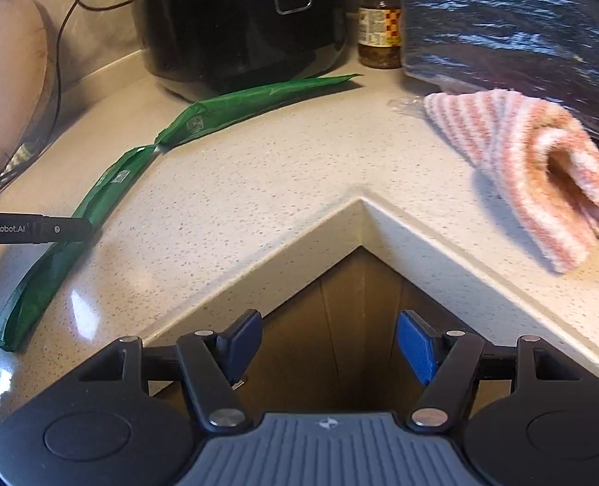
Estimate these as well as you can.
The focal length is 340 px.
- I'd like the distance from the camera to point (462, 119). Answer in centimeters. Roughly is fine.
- 24 cm
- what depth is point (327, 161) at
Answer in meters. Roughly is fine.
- 0.28 m
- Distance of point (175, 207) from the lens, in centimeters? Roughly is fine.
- 27 cm
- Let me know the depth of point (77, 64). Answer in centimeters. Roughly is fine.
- 49 cm
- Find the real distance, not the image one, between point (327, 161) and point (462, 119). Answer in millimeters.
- 120 mm
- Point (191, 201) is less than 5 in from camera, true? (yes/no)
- no
